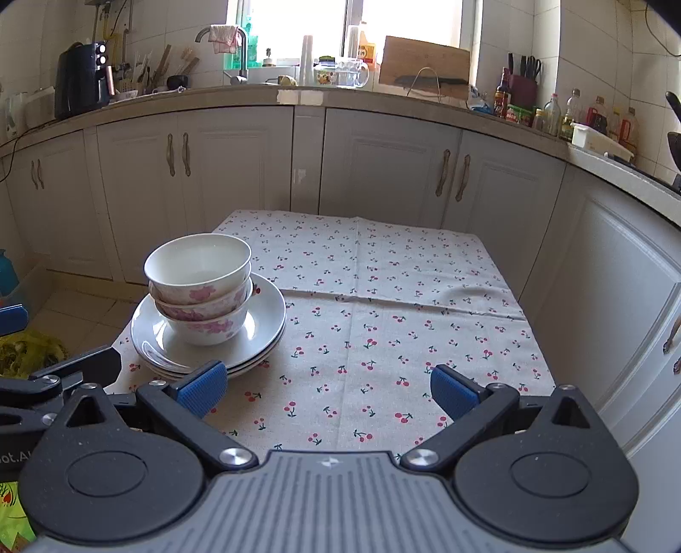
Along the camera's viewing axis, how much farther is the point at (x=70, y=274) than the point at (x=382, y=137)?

39.2 centimetres

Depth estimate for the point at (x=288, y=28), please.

105.0 centimetres

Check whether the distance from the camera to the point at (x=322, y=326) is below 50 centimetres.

Yes

